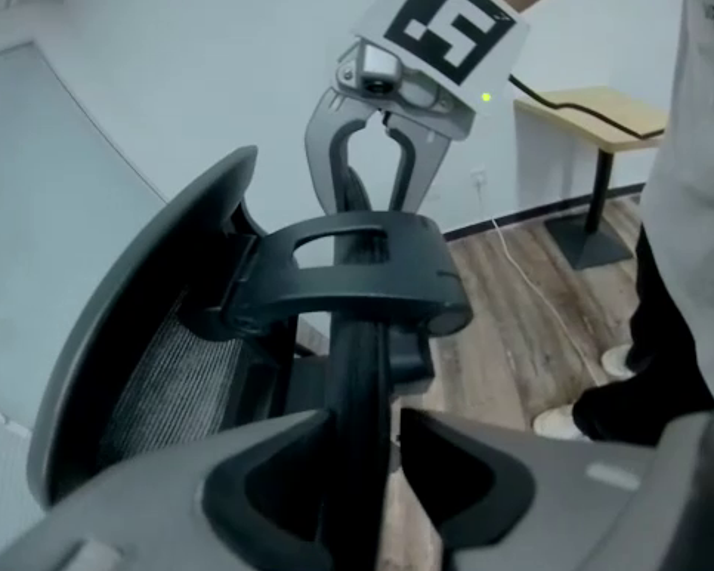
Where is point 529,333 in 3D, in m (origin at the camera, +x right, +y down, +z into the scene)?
(0.815, 0.213, 0.886)

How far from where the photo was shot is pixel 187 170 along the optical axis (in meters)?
0.977

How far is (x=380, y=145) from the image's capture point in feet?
3.263

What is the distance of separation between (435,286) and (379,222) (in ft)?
0.177

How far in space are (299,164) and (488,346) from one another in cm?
127.3

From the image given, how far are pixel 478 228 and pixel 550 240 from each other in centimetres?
46.7

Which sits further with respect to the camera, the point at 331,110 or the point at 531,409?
the point at 531,409

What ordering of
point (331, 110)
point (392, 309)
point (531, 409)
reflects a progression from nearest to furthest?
point (392, 309) < point (331, 110) < point (531, 409)

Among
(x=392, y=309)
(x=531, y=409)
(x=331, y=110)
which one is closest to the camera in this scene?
(x=392, y=309)

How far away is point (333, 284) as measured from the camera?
0.116 meters

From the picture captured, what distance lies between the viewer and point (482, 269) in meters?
1.219

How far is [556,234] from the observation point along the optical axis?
1.100m

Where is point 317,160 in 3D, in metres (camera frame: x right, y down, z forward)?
(-0.031, -0.098, 0.163)

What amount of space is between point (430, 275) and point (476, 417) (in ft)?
3.206

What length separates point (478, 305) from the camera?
109.9cm

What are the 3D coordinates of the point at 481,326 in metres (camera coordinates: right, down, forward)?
(0.621, 0.196, 1.024)

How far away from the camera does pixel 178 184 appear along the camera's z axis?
0.994 m

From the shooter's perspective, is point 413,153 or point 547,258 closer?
point 413,153

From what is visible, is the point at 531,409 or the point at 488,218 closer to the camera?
the point at 531,409

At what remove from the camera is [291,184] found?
1.105 meters

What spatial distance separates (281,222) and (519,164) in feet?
4.689

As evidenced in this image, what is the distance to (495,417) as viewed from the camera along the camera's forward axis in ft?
2.441

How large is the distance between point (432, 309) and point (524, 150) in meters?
1.465
